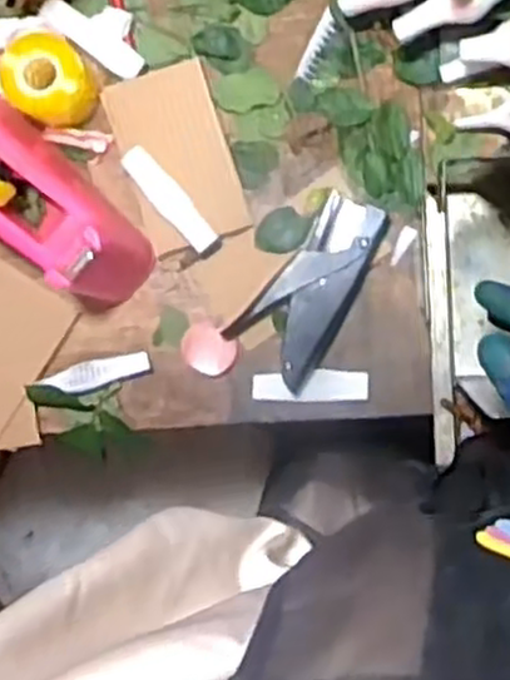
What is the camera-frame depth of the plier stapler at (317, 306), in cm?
68.9
